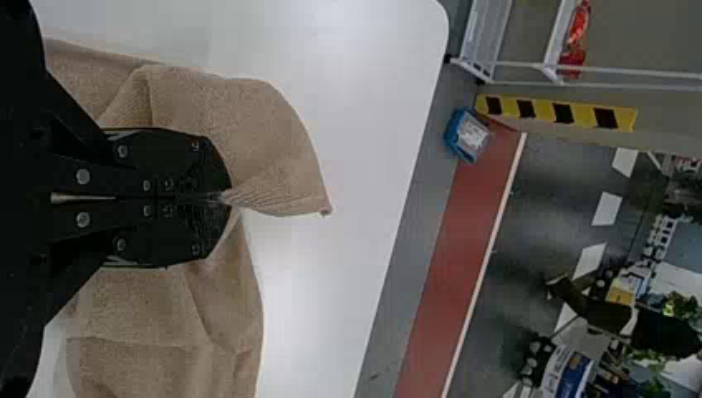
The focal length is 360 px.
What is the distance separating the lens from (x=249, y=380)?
39.4cm

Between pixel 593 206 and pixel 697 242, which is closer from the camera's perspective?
pixel 593 206

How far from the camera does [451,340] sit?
295.2cm

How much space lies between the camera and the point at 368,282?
0.54m

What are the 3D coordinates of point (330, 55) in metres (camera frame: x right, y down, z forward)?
(-0.022, -0.153, 0.385)

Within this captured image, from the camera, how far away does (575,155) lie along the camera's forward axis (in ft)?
13.06

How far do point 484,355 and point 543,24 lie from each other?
315.2 cm

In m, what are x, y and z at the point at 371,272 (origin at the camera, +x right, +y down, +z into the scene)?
(0.031, 0.113, 0.541)

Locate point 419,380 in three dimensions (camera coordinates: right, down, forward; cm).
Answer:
(52.6, 140.1, 273.5)

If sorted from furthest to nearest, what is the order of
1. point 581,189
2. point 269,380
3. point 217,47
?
1. point 581,189
2. point 269,380
3. point 217,47

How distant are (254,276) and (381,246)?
0.22m

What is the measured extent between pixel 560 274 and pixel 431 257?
383.1 centimetres

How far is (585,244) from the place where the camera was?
5.78 m

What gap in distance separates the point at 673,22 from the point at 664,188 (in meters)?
12.27

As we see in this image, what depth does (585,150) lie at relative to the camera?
167.23 inches

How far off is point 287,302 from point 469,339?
3.26 metres

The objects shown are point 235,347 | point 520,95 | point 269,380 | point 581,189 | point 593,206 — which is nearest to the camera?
point 235,347

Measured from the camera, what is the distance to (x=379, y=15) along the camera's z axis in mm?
415

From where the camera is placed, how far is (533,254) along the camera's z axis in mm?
3928

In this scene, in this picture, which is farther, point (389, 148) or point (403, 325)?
point (403, 325)

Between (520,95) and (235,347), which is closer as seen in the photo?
(235,347)

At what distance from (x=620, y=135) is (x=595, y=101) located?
0.29 metres

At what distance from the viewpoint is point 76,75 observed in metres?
0.25
